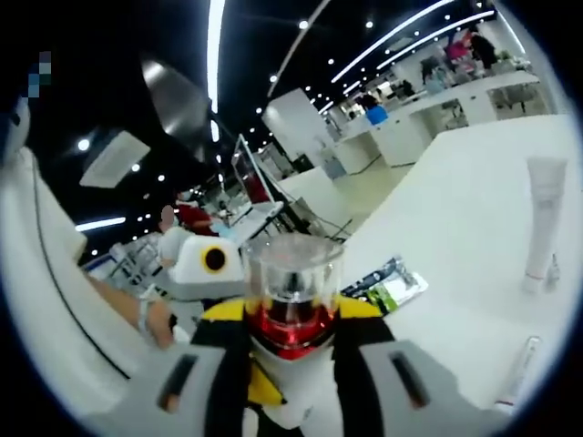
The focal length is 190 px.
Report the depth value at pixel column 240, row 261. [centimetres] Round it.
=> 18 centimetres from the camera.
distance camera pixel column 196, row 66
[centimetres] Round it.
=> I'd estimate 167 centimetres.
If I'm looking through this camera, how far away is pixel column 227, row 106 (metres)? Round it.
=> It's 3.38 metres away.
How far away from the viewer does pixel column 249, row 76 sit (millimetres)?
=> It's 2782 millimetres away.
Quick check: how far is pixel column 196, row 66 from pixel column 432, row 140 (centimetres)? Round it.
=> approx 343 centimetres
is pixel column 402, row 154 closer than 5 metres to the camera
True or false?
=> true
